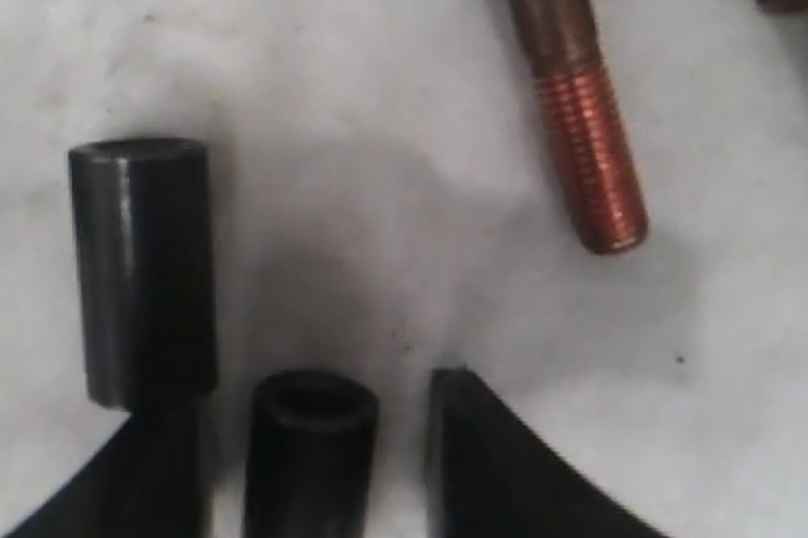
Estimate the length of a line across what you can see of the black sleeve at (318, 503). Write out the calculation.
Physical size ~ 1.7 cm
Edge pixels: (244, 497), (364, 508)
Size in pixels = sqrt((364 - 244)**2 + (508 - 497)**2) = 121 px
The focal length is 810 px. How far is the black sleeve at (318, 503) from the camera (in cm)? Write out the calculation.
Depth = focal length * physical size / size in pixels = 810 * 1.7 / 121 = 11.4 cm
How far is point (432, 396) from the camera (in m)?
0.120
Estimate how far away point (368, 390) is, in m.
0.126
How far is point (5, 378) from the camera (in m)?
0.123
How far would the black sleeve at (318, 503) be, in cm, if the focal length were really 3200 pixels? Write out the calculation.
Depth = focal length * physical size / size in pixels = 3200 * 1.7 / 121 = 45.0 cm
